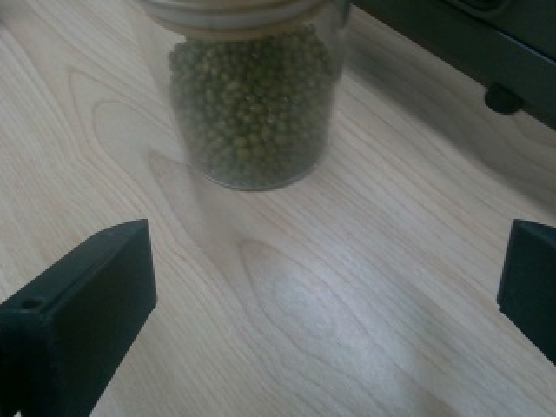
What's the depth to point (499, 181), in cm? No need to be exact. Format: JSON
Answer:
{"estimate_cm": 13}
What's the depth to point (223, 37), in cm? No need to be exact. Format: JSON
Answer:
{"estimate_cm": 8}
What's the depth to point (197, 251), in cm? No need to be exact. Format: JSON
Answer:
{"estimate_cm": 12}
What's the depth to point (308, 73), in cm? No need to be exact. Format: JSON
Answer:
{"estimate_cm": 10}
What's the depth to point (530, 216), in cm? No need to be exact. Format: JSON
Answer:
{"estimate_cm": 12}
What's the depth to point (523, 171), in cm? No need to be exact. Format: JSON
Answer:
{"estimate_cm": 13}
